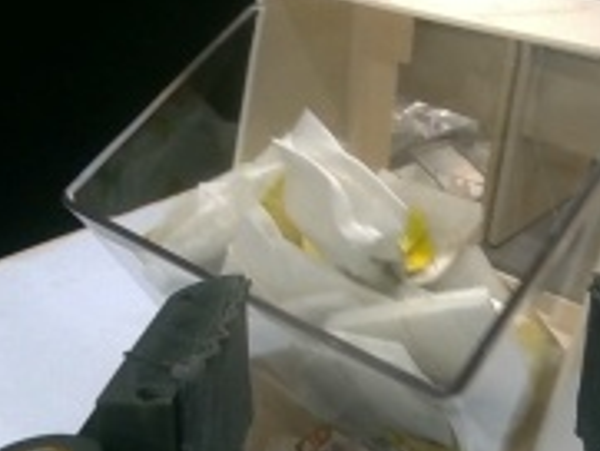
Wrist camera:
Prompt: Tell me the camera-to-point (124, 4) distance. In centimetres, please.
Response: 123.3 centimeters

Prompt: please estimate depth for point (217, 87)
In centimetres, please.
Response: 24.3 centimeters

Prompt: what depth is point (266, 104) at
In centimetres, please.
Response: 26.0 centimeters

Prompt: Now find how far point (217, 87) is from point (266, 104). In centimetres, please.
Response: 2.3 centimeters

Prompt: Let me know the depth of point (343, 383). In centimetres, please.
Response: 17.4 centimeters

